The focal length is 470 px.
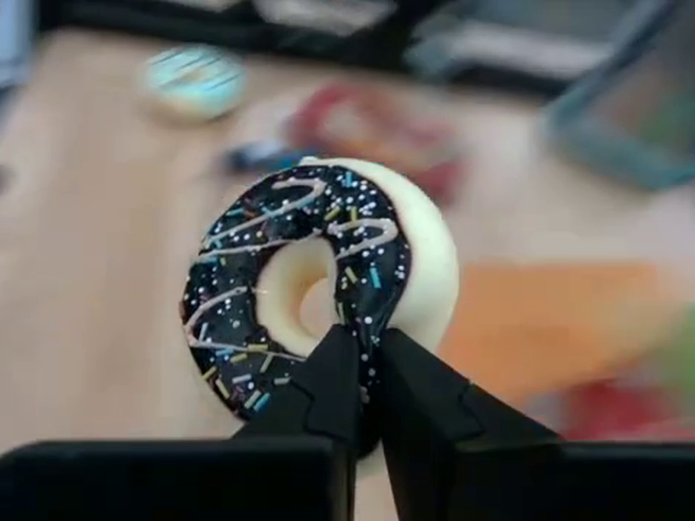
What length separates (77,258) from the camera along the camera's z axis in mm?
282

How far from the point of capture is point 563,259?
0.412 meters

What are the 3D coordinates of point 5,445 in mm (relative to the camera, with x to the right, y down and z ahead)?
(-161, 87, 208)

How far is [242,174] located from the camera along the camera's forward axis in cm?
37.2

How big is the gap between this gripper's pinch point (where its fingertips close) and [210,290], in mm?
42

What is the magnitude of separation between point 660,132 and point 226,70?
44.3 centimetres

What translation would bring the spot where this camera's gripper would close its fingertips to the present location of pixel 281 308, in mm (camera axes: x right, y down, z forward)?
(-20, -7, 6)

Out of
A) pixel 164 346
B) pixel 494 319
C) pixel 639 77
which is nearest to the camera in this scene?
pixel 164 346

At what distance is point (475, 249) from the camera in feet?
1.279

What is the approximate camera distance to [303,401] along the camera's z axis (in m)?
0.068

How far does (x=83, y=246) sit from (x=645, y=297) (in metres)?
0.379

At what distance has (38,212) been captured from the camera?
295 millimetres

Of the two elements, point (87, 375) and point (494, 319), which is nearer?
point (87, 375)

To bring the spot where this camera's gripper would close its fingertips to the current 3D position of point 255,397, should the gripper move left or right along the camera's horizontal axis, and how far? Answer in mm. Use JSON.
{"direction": "left", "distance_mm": 24}

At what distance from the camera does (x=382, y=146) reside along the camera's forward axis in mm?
422

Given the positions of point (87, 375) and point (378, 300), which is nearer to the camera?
point (378, 300)

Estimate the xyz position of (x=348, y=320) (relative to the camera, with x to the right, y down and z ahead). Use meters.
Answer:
(0.000, 0.012, 0.097)

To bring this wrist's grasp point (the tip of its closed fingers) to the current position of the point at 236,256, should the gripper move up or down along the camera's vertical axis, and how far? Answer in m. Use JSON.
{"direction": "up", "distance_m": 0.020}

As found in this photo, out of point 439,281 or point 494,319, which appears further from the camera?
point 494,319

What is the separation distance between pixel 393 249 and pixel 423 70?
1.629 feet

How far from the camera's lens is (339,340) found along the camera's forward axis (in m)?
0.094

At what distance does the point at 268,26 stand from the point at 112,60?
0.530 ft

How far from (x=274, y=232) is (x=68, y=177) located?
275mm

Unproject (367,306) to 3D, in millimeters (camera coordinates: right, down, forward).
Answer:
(4, 9, 98)

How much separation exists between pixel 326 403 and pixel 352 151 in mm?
360

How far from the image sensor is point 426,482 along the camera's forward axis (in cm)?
6.7

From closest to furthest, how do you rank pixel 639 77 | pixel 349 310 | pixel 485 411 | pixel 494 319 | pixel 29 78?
1. pixel 485 411
2. pixel 349 310
3. pixel 494 319
4. pixel 29 78
5. pixel 639 77
